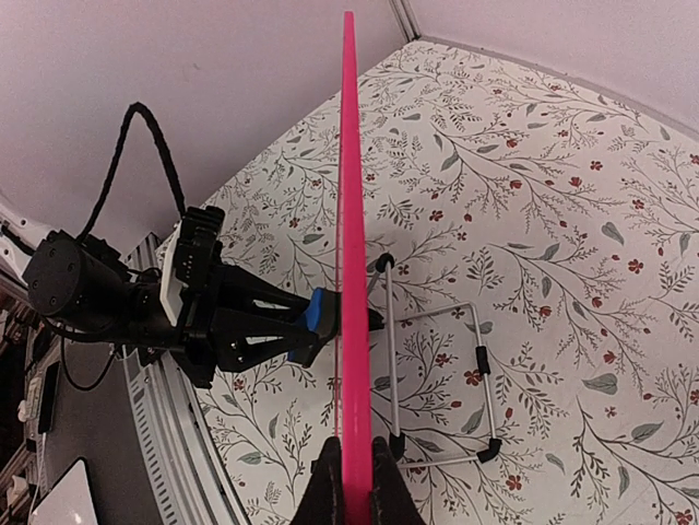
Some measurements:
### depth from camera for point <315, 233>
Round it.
0.50 m

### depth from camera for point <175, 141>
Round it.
0.64 m

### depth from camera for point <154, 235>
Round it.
0.71 m

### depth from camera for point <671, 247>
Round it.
0.29 m

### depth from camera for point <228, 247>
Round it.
0.57 m

